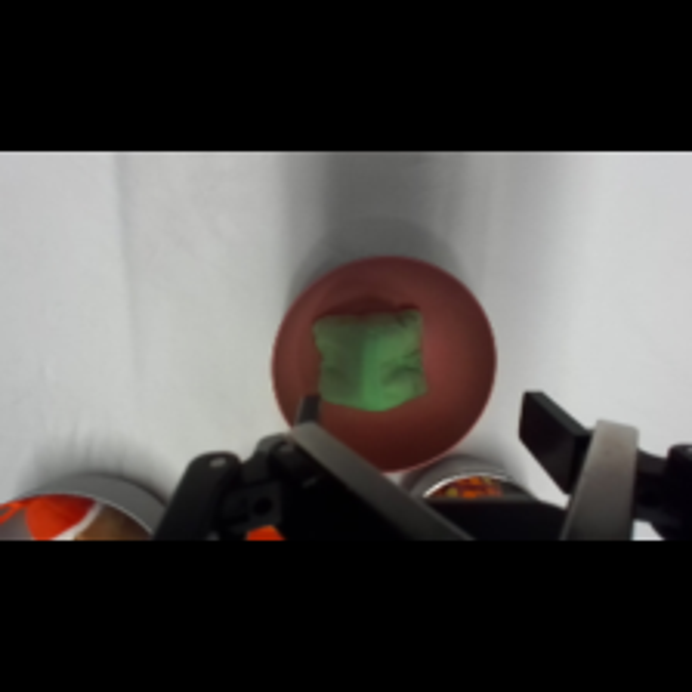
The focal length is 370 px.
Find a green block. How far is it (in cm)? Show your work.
Pixel: (369, 359)
Endpoints: (319, 366), (421, 357)
Apparent size = √((421 − 319)² + (366 − 357)²) = 102 px
Physical size ≈ 9.3 cm
Depth = focal length × physical size ÷ apparent size = 370 × 9.3 ÷ 102 = 33.7 cm
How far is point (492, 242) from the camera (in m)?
0.33
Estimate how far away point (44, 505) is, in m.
0.30
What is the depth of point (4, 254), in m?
0.32
